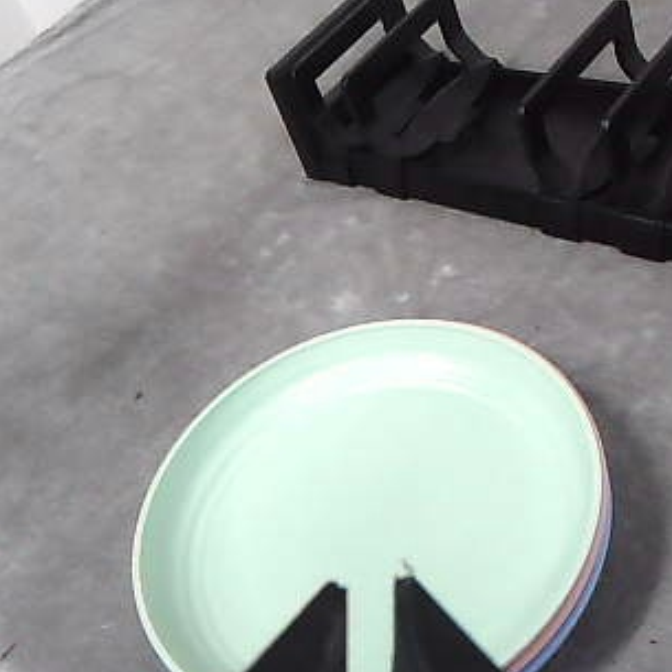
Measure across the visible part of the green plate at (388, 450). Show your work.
Actual size ≈ 20.2 cm
Opposite edges: (151, 636), (591, 423)
Apparent size = √((591 − 151)² + (636 − 423)²) = 489 px
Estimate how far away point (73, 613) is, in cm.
47.2
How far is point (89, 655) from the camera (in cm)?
45.3
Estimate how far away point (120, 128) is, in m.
0.79
